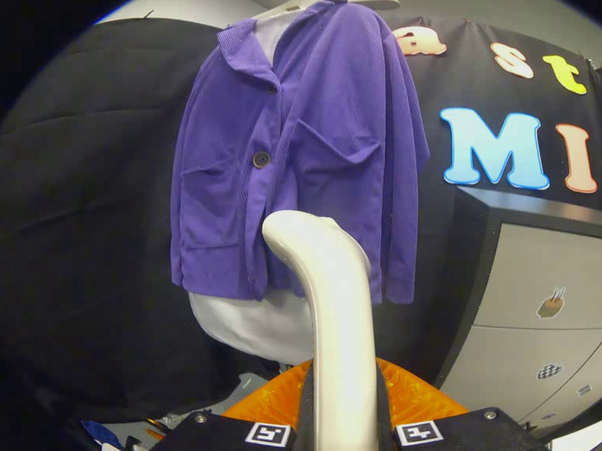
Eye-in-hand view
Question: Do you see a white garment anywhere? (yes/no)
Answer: Yes.

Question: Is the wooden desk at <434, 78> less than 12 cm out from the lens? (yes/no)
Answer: No wooden desk in this image.

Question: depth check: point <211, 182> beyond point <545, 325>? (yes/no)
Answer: Yes.

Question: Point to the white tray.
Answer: Not visible.

